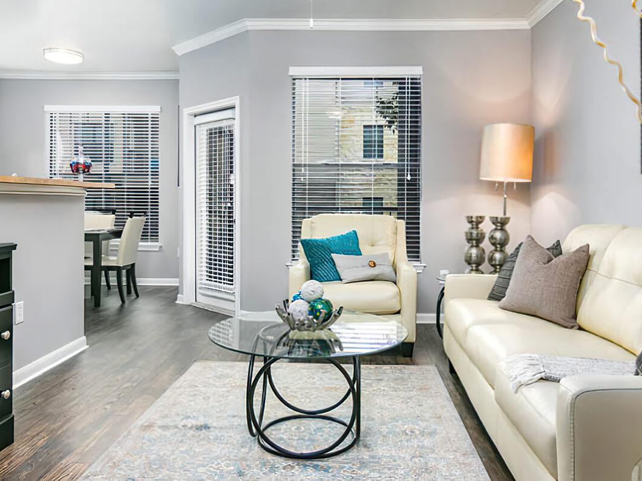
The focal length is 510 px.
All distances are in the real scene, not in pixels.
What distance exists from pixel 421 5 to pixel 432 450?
3.57m

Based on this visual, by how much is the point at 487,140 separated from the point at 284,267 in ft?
6.79

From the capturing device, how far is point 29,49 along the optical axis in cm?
552

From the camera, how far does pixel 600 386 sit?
127cm

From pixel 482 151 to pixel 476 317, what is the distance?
2.02 meters

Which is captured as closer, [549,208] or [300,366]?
[300,366]

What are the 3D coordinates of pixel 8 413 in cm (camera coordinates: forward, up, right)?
(219, -74, -134)

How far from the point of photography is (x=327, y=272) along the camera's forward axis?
12.4 ft

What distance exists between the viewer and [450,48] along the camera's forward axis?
183 inches

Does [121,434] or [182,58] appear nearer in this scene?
[121,434]

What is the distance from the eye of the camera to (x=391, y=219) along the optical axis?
4245 millimetres

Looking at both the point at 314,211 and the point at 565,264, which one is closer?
the point at 565,264

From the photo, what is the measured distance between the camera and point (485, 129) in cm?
423

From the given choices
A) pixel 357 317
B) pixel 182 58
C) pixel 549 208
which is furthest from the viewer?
pixel 182 58

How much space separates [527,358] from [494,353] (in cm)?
24

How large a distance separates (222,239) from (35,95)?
3.48 metres

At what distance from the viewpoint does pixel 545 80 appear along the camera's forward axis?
4281 millimetres

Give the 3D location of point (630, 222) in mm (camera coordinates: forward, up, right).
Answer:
(3013, 107, 1813)

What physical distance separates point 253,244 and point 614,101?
3.02 m

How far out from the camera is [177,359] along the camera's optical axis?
11.4ft

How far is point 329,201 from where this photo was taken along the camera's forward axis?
4.77 metres

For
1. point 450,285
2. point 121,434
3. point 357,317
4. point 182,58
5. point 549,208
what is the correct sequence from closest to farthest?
point 121,434
point 357,317
point 450,285
point 549,208
point 182,58

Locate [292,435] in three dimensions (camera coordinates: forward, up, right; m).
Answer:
(2.30, -0.88, -0.13)
